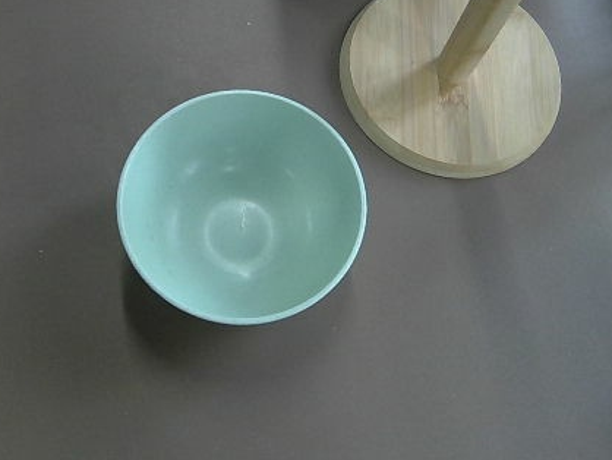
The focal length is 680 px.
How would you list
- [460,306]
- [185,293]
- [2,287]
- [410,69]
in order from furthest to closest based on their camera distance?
1. [410,69]
2. [460,306]
3. [2,287]
4. [185,293]

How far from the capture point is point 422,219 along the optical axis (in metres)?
0.431

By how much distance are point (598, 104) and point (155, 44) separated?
30.4cm

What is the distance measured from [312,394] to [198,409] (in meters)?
0.065

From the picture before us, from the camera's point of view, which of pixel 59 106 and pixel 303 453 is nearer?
pixel 303 453

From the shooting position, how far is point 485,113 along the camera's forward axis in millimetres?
447

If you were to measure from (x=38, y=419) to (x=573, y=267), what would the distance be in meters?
0.328

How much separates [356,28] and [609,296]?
9.20 inches

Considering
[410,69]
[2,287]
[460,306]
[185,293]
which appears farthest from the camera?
[410,69]

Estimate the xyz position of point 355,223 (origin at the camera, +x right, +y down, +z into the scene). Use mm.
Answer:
(26, -4, 368)

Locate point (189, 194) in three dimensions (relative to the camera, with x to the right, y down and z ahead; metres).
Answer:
(-0.069, -0.021, 0.397)

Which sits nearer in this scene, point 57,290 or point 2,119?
point 57,290

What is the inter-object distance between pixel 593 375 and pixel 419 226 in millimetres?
131

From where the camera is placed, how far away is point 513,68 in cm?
46.0

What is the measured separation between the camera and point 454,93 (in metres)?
0.449

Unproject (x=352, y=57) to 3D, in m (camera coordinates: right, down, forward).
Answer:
(0.031, -0.115, 0.448)

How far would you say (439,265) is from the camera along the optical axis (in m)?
0.423

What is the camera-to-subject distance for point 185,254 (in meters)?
0.388

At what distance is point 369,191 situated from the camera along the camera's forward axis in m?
0.433

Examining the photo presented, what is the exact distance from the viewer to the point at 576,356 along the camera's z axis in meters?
0.416

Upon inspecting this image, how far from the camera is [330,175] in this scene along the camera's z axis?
386 mm

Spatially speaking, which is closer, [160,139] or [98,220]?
[160,139]

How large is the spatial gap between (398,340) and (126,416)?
161mm
